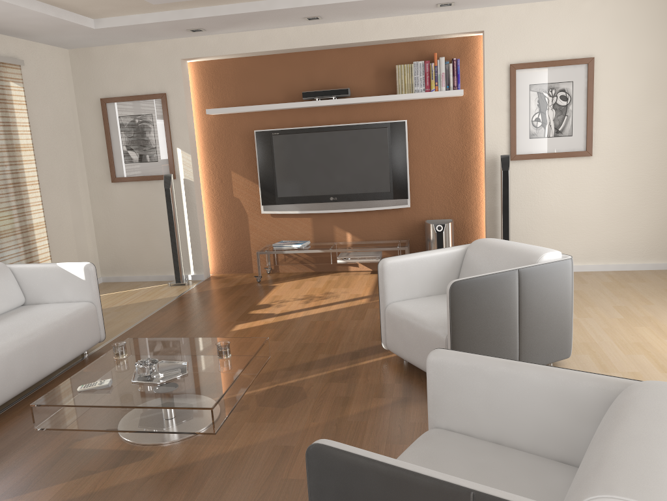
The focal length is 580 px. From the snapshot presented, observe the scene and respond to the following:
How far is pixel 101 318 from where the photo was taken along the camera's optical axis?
167 inches

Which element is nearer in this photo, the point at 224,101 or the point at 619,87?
the point at 619,87

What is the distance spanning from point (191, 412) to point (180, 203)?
12.4ft

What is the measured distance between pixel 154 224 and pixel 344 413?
3976 millimetres

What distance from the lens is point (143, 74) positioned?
5970 mm

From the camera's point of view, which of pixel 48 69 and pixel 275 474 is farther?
pixel 48 69

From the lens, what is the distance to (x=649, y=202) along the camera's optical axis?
5409 mm

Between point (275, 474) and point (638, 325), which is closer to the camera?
point (275, 474)

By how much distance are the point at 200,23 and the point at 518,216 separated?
3476 mm

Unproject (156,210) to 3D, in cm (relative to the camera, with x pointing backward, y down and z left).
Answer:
(-625, -43, 192)

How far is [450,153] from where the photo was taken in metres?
5.86

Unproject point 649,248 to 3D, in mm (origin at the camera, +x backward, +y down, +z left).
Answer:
(-5489, -15, -3005)

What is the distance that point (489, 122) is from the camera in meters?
5.50

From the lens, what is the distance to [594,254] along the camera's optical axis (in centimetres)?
559

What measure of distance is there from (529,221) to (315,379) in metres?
3.12

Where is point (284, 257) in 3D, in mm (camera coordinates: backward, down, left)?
(-6374, 75, 543)

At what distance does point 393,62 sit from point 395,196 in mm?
1325

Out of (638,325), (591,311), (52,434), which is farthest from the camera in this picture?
(591,311)

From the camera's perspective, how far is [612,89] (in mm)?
5271

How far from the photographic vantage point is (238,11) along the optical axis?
4.90 meters

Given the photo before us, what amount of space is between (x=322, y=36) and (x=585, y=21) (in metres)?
2.41

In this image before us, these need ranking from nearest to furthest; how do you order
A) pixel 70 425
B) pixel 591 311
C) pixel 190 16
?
1. pixel 70 425
2. pixel 591 311
3. pixel 190 16

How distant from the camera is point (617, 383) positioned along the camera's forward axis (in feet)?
5.66
